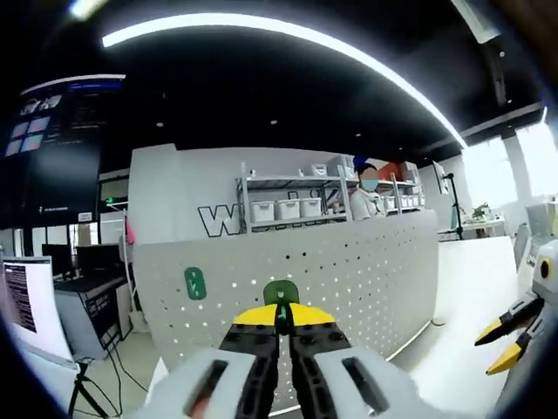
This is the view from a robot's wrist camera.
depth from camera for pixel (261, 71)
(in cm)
160.1 centimetres.
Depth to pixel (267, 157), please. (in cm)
302.4 centimetres.
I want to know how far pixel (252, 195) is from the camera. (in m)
2.792 metres.
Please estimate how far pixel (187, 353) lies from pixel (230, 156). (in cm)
294.6 centimetres.
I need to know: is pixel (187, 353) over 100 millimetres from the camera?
Yes.
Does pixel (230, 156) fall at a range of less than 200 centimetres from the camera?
No.
